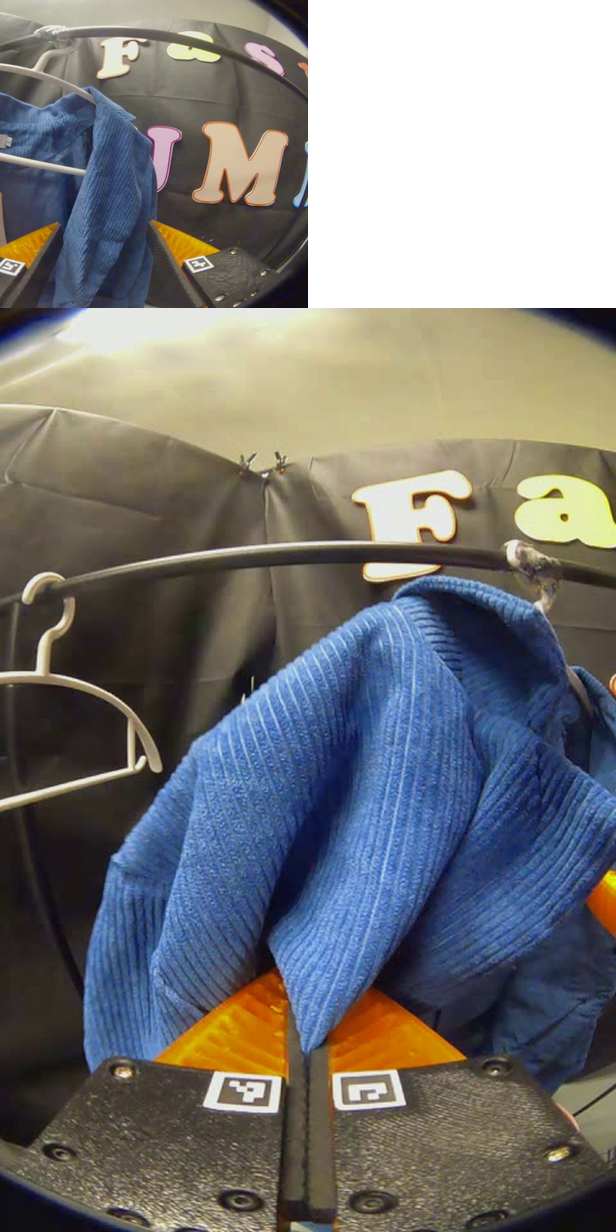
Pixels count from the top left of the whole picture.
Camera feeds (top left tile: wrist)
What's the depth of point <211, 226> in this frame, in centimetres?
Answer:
50.1
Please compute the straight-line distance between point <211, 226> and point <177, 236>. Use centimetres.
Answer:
47.8
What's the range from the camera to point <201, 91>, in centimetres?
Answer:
57.1
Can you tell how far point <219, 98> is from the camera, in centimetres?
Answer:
54.9
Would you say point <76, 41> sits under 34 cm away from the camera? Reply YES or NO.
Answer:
YES
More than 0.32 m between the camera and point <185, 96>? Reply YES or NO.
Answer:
YES
